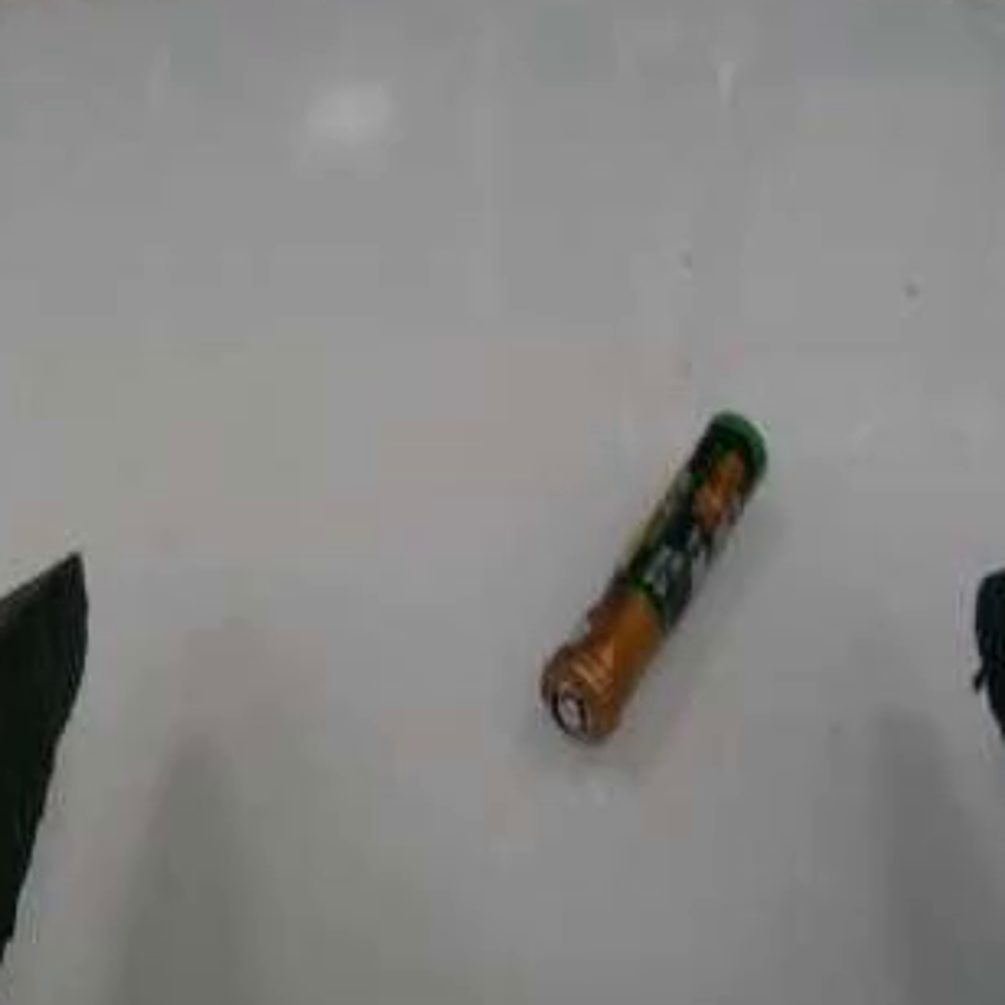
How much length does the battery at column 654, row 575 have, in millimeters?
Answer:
about 42 millimeters
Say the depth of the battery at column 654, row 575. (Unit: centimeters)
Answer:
about 12.8 centimeters
